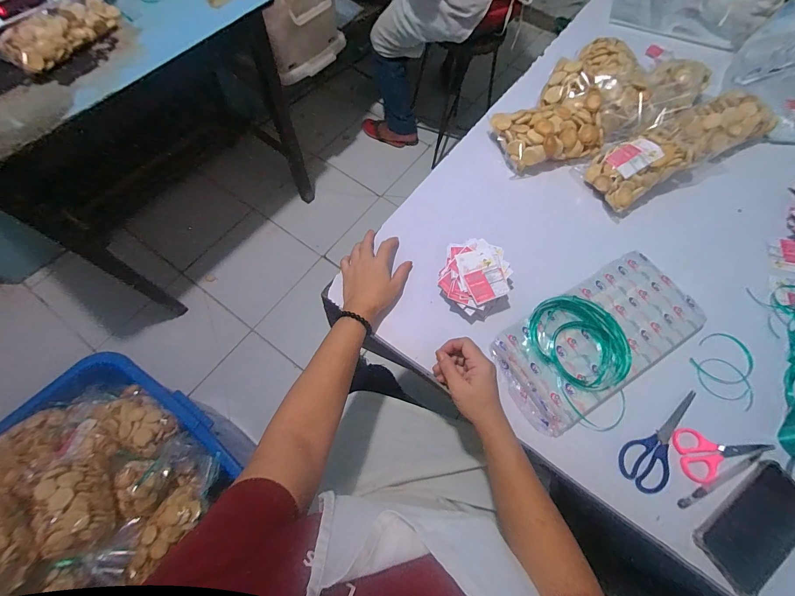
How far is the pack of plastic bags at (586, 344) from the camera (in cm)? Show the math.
Opposite edges: (512, 399), (672, 281)
Actual size parallel to the image plane ≈ 31.3 cm
Size in pixels = √((672 − 512)² + (399 − 281)²) = 199 px
Focal length ≈ 340 px
Depth = focal length × actual size ÷ size in pixels = 340 × 31.3 ÷ 199 = 53.5 cm
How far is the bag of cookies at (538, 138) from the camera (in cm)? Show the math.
Opposite edges: (497, 144), (601, 127)
Actual size parallel to the image plane ≈ 20.8 cm
Size in pixels = √((601 − 497)² + (144 − 127)²) = 105 px
Depth = focal length × actual size ÷ size in pixels = 340 × 20.8 ÷ 105 = 67.4 cm
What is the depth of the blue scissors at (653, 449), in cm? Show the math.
Opposite edges: (690, 392), (658, 493)
Actual size parallel to the image plane ≈ 15.0 cm
Size in pixels = √((690 − 658)² + (493 − 392)²) = 106 px
Depth = focal length × actual size ÷ size in pixels = 340 × 15.0 ÷ 106 = 48.1 cm
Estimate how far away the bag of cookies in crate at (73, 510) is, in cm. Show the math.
Opposite edges: (72, 461), (72, 555)
Actual size parallel to the image plane ≈ 16.4 cm
Size in pixels = 555 − 461 = 94 px
Depth = focal length × actual size ÷ size in pixels = 340 × 16.4 ÷ 94 = 59.3 cm
